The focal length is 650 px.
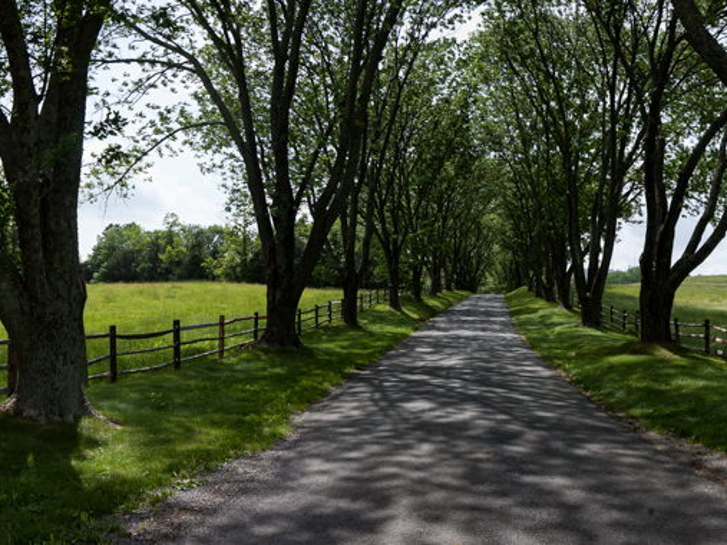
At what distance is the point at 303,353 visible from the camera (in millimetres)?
17820

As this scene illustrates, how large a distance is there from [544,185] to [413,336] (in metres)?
14.1

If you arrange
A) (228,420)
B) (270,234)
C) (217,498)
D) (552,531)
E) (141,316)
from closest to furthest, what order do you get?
1. (552,531)
2. (217,498)
3. (228,420)
4. (270,234)
5. (141,316)

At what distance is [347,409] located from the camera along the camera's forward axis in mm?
11131

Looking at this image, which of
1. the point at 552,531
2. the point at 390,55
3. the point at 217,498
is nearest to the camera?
the point at 552,531

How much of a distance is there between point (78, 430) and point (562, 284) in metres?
30.1

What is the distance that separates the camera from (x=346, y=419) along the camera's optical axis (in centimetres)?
1025

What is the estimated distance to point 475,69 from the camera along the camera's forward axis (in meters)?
25.6

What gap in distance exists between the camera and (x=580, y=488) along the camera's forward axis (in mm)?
6309

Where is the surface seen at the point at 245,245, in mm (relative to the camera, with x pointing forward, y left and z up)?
(30930, 5283, 1228)

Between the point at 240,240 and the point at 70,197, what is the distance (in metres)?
22.7

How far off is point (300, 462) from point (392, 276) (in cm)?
2847

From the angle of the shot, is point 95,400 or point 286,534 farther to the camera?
point 95,400

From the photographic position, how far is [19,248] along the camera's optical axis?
9447mm

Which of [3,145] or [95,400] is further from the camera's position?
[95,400]

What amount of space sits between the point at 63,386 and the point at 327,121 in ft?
51.3

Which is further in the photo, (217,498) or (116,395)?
(116,395)

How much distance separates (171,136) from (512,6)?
12.2 metres

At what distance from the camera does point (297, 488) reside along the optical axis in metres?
6.77

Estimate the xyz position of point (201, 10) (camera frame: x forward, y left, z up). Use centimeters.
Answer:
(1751, 411, 679)

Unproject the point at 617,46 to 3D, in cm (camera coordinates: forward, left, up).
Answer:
(1793, -734, 652)

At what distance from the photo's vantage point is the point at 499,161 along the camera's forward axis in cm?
3699

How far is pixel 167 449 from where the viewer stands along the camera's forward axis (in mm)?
8207
